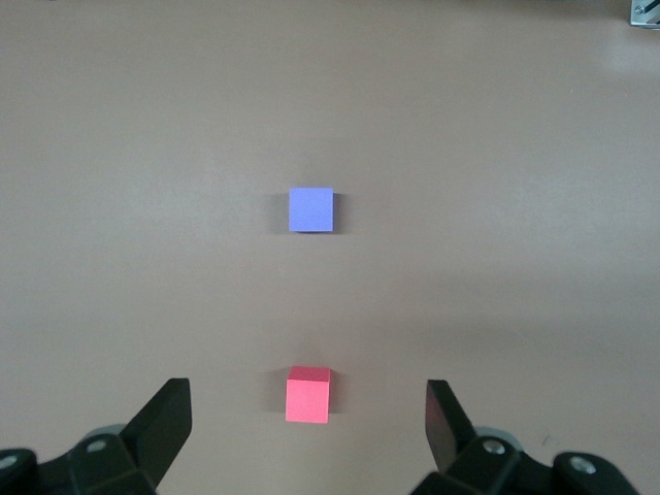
Do you know how wide the pinkish-red cube at column 307, row 384 is? -> 5.9 centimetres.
To grasp the purple-blue cube at column 310, row 203, what opening width is needed? -> 6.0 centimetres.
Estimate how far from the lens the purple-blue cube at column 310, row 203 is. -> 55.6 centimetres.
Tell me the distance from the viewpoint to the pinkish-red cube at column 307, row 384. -> 56.9 centimetres.
